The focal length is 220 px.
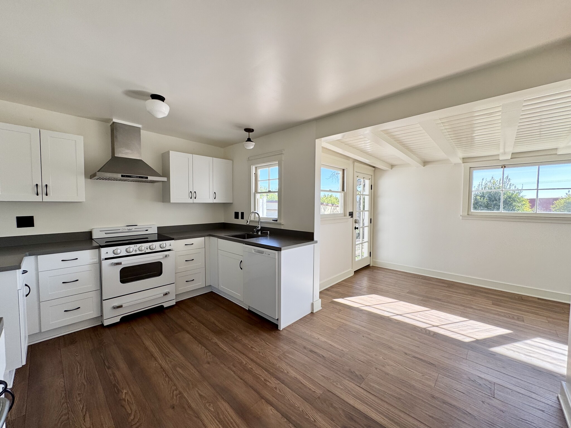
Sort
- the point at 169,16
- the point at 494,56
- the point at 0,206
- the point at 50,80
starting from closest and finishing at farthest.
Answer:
1. the point at 169,16
2. the point at 494,56
3. the point at 50,80
4. the point at 0,206

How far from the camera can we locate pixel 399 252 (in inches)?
200

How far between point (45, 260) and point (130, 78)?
6.62ft

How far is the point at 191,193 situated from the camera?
3.64 metres

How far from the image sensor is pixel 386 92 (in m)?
2.13

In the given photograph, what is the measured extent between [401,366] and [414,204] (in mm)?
3754

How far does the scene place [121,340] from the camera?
7.63 ft

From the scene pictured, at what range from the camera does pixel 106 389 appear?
1.72m

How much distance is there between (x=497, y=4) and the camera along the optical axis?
120 cm

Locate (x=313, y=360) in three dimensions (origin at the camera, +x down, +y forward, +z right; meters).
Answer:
(1.36, 2.04, 0.26)

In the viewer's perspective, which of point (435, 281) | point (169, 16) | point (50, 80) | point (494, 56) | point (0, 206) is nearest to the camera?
point (169, 16)

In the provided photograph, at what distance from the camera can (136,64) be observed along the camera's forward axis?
174cm

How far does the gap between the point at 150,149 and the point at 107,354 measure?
2.78 m

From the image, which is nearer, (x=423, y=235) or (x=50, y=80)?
(x=50, y=80)

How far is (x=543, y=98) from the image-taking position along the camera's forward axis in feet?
6.58

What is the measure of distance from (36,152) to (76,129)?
0.63m

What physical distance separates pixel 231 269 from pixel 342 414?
2139mm

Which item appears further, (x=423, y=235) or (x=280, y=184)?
(x=423, y=235)

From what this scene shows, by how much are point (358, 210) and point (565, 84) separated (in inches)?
135

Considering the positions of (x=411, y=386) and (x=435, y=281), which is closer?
(x=411, y=386)

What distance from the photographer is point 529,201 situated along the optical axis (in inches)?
147

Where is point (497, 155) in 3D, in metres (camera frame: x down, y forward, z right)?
(-1.04, 3.95, 3.82)

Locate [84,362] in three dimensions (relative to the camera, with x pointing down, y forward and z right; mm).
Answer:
(1351, 1990, -1826)
